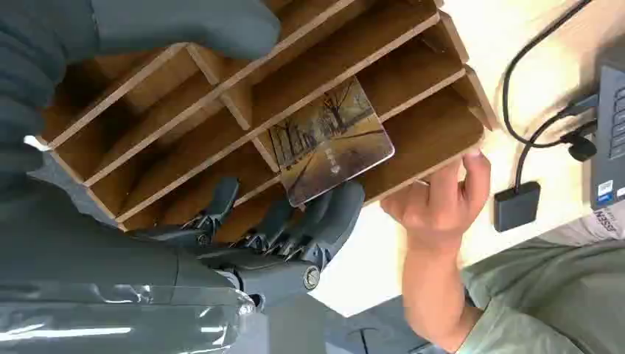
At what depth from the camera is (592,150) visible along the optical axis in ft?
1.089

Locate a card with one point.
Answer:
(330, 142)

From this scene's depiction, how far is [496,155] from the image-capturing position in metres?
0.359
